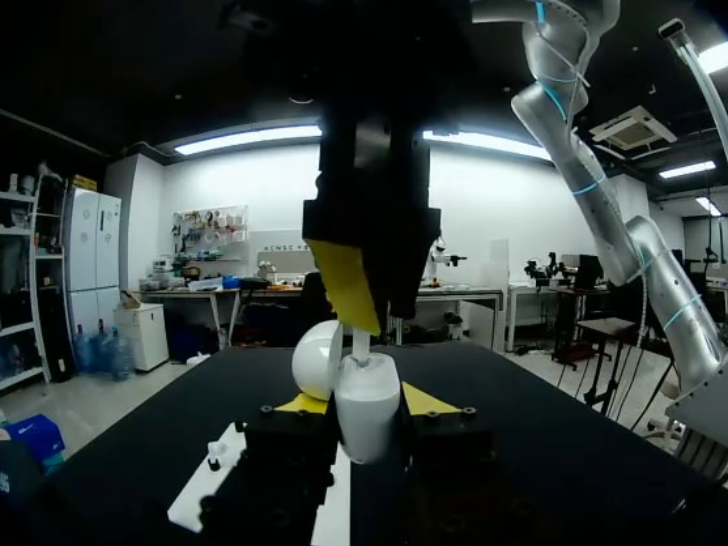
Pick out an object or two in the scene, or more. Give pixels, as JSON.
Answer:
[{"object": "case", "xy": [367, 413]}, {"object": "white earbud", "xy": [360, 340]}]

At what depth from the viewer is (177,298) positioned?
2.873 metres

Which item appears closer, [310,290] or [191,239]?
[310,290]

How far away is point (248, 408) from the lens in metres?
0.355

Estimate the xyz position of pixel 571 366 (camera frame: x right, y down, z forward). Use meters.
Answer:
(2.032, 0.902, 2.023)

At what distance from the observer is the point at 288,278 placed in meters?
3.047

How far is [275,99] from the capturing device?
2.681 m

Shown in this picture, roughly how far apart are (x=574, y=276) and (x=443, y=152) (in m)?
2.204

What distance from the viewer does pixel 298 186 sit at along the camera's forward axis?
311.5 cm

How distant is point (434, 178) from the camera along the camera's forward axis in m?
3.144

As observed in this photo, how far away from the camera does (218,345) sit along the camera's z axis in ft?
8.333

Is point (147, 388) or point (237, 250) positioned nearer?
point (147, 388)

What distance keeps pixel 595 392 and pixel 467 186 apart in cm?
290.3

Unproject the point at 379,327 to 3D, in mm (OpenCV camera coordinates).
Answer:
(5, 19, 95)

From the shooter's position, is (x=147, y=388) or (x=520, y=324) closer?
(x=147, y=388)

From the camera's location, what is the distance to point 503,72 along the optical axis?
236.3 cm

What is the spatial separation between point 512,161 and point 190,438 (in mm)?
4102

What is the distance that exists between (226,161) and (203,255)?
125.6 cm
